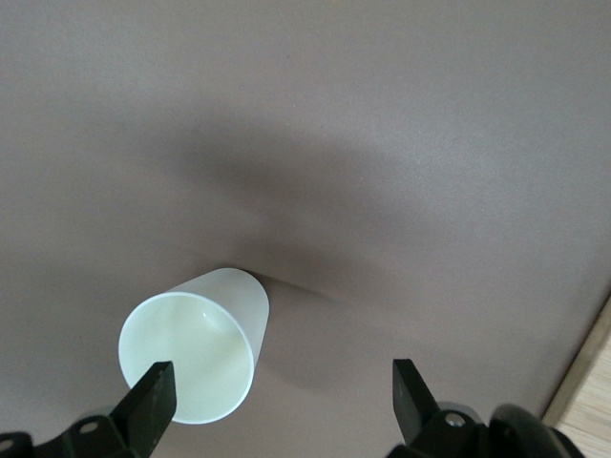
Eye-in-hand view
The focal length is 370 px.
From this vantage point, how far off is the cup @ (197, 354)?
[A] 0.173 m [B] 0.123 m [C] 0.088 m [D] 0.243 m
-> D
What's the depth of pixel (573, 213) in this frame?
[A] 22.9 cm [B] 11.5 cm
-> A
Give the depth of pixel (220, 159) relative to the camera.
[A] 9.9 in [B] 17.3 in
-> A
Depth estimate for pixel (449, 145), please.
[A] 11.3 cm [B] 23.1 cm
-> B
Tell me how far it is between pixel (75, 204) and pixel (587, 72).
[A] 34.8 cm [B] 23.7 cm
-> A
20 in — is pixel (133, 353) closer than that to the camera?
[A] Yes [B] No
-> A
